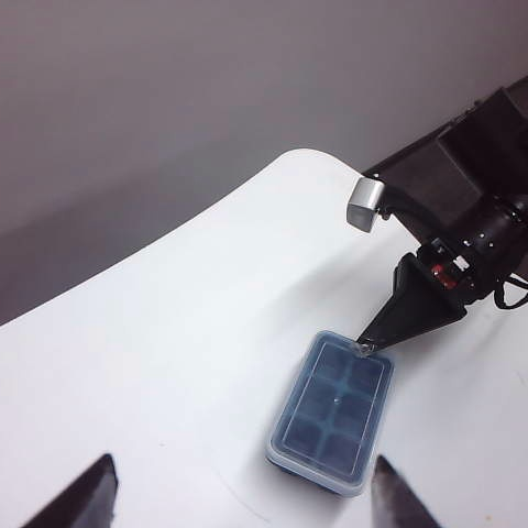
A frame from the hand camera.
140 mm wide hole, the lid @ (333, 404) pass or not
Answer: yes
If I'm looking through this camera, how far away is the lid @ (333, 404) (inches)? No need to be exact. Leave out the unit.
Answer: 14
